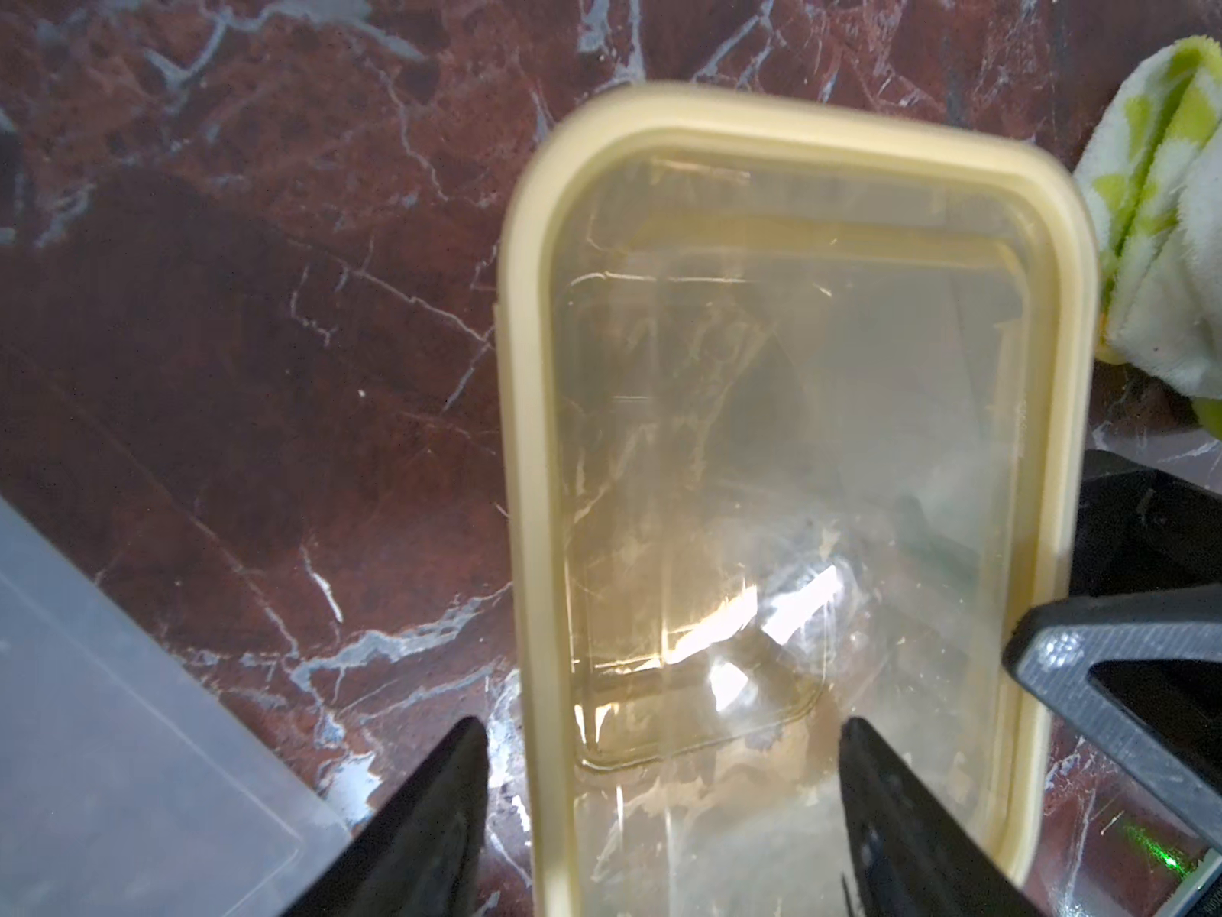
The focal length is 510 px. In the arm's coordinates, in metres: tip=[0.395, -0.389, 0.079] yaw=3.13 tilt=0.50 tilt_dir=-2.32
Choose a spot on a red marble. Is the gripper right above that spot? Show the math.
Red marble: at (226, 183)
Where the gripper would land: (597, 613)
Gap right in the image ≈ -0.081 m
Gap up in the image ≈ 0.104 m
Image right, in the arm's axes = (cos(yaw), sin(yaw)) = (cos(3.13), sin(3.13)) = (-1.000, 0.012)
Image up, in the arm's axes = (-sin(yaw), cos(yaw)) = (-0.012, -1.000)
Move = gap right * image right + gap up * image up = -0.081 * (-1.000, 0.012) + 0.104 * (-0.012, -1.000) = (0.080, -0.105) m
Goal = tip + move = (0.395, -0.389) + (0.080, -0.105) = (0.475, -0.494) m
Distance to move = sqrt(0.080^2 + (-0.105)^2) = 0.132 m
Lined up (within 0.02 m)? 0.132 >= 0.02, so no
